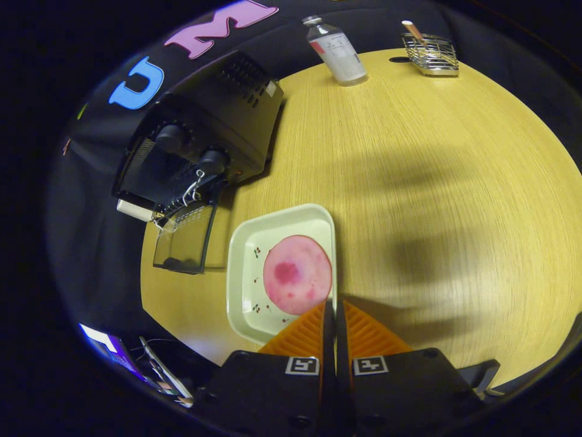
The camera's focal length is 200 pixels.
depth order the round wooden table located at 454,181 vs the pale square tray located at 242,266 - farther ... the pale square tray
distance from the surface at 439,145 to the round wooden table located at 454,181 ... 5.5 centimetres
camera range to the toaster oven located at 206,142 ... 20.2 centimetres
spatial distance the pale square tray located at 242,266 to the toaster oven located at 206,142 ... 17.8 centimetres
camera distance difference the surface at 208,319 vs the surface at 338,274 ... 10.4 centimetres
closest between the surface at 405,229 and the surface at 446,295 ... the surface at 446,295
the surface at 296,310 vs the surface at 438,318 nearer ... the surface at 438,318
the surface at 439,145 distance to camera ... 15.9 centimetres
